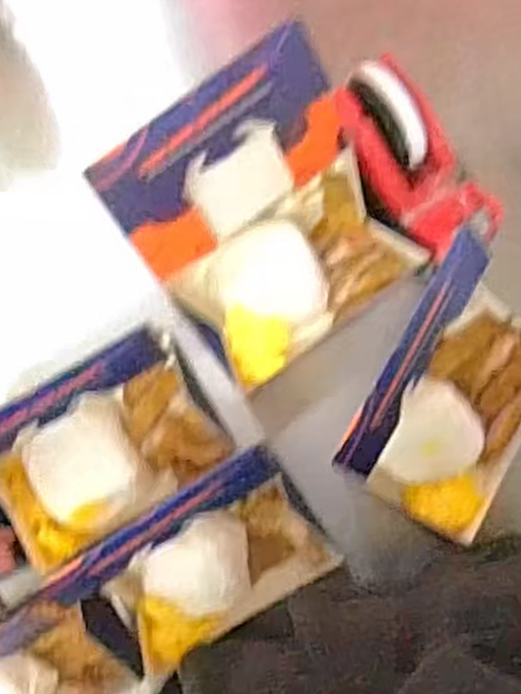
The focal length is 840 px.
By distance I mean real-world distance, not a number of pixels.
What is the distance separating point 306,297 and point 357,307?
0.166ft

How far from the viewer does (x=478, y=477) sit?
65.0 centimetres

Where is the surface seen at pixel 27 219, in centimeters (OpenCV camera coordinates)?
(-20.0, -10.8, 74.7)

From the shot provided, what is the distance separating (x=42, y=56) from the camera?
0.809m

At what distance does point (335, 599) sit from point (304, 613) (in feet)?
0.077

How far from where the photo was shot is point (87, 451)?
0.662 metres

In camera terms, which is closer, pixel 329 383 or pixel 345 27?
pixel 329 383

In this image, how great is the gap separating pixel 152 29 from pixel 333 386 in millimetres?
402

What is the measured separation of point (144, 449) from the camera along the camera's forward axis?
2.198ft

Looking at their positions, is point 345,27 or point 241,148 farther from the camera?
point 345,27

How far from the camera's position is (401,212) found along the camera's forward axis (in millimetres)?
652

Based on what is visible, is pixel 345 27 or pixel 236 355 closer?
pixel 236 355

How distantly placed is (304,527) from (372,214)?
0.816 ft

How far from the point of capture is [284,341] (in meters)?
0.657

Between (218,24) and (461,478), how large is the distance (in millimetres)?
509

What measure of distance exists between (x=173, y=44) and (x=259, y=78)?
296 millimetres

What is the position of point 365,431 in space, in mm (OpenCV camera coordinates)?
(68, 55, 541)

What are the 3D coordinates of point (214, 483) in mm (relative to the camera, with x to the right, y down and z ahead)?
(-30, 88, 541)

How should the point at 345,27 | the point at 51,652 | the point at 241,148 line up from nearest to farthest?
the point at 241,148
the point at 51,652
the point at 345,27

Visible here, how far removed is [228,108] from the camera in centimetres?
60.0

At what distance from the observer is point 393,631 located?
52.3cm

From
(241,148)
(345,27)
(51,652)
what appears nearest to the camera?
(241,148)

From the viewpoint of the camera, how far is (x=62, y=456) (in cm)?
65.7
